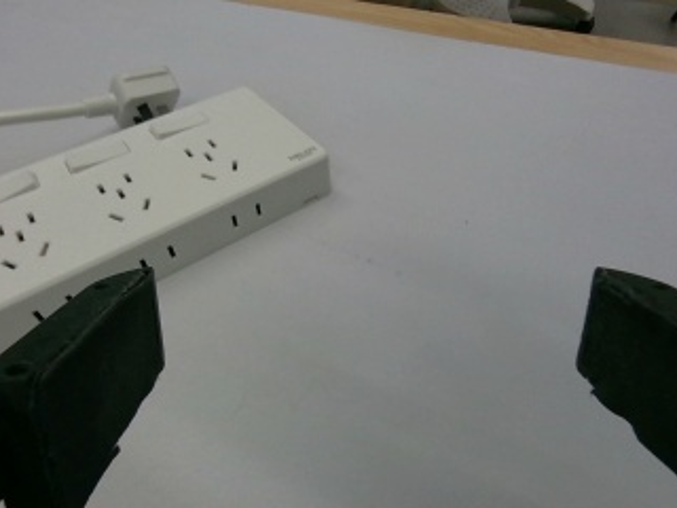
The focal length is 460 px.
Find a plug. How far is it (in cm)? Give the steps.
Position in the image: (144, 89)
Opposite edges: (116, 102), (178, 89)
Span in the image = √((178 - 116)² + (102 - 89)²) = 63 px
Actual span ≈ 3.5 cm
Depth = focal length × actual span / span in the image = 460 × 3.5 / 63 = 25.6 cm
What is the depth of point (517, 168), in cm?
24.6
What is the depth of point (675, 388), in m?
0.07
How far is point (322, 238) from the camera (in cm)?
21.7
